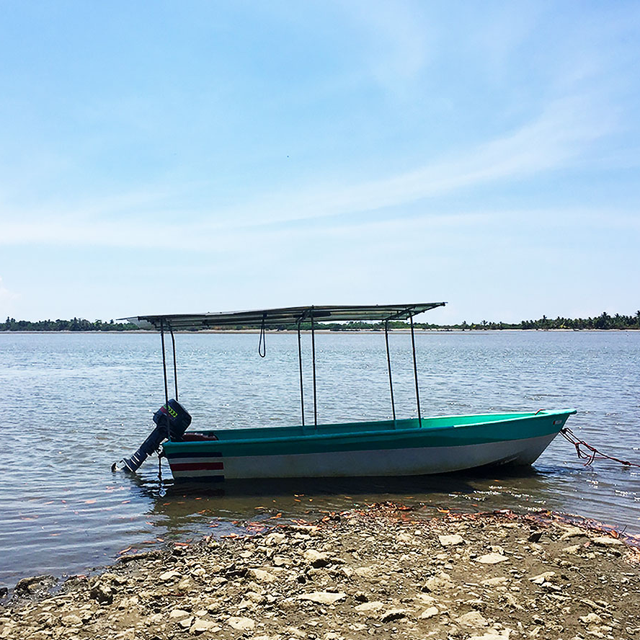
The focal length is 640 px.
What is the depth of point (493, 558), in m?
7.344
